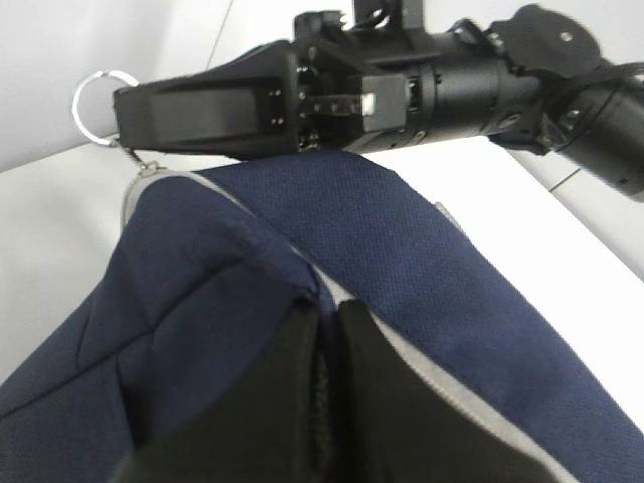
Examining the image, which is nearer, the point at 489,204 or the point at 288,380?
the point at 288,380

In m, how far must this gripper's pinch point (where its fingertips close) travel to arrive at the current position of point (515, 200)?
0.622

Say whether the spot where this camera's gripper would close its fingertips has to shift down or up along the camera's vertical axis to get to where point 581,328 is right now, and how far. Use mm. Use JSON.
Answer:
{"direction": "down", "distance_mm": 86}

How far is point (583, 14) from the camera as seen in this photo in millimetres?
585

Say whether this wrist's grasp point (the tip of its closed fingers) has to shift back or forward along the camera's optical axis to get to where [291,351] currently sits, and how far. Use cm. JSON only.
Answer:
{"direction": "back", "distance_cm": 3.0}

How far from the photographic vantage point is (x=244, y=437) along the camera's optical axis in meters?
0.063

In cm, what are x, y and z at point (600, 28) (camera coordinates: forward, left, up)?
(57.9, -32.3, 22.7)

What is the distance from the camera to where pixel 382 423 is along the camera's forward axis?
6.8 centimetres

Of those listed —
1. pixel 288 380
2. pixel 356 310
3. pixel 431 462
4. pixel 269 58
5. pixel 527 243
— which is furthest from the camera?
pixel 527 243

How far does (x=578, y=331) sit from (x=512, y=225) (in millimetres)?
147

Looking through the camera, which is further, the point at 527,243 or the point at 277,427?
the point at 527,243

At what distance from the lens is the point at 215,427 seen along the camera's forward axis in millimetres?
66

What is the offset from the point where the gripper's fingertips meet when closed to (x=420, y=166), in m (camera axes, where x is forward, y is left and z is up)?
(0.513, -0.124, 0.106)

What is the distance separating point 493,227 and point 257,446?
0.599 meters

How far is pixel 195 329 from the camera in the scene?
5.49 inches

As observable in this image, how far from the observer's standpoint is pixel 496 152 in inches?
29.45

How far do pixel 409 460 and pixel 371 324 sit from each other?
47 millimetres

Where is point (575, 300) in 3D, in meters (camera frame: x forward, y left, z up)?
(0.598, -0.303, -0.090)

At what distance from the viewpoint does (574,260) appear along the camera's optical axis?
65.2 cm

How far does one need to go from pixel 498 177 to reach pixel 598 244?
171mm

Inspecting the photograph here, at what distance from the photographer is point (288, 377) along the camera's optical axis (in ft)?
0.268

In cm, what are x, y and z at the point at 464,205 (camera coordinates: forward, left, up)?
(61.9, -17.8, 2.4)

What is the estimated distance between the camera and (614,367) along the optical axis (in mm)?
552

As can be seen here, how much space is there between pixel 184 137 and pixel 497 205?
55.9 centimetres

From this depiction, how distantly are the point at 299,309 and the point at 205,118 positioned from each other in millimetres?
85

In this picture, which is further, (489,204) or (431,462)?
(489,204)

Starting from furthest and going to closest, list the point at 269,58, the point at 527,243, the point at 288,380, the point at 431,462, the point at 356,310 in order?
1. the point at 527,243
2. the point at 269,58
3. the point at 356,310
4. the point at 288,380
5. the point at 431,462
